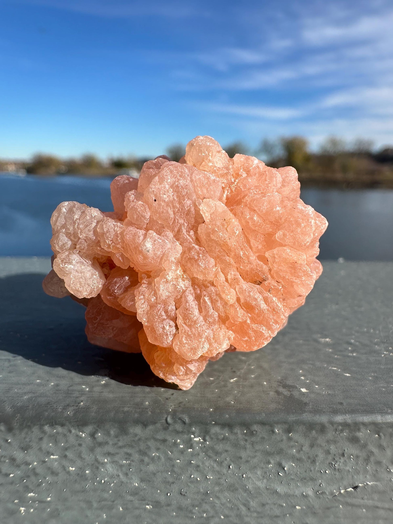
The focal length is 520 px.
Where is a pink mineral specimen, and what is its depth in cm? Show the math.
Pixel: (189, 258)
Edges: (49, 293), (326, 222)
Size in the image = √((326 − 49)² + (293 − 222)²) = 286 px
Real size ≈ 6.3 cm
Distance = focal length × real size ÷ size in the image = 520 × 6.3 ÷ 286 = 11.5 cm
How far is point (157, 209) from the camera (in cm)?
11.2
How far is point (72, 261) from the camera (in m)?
0.11
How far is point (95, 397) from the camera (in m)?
0.12
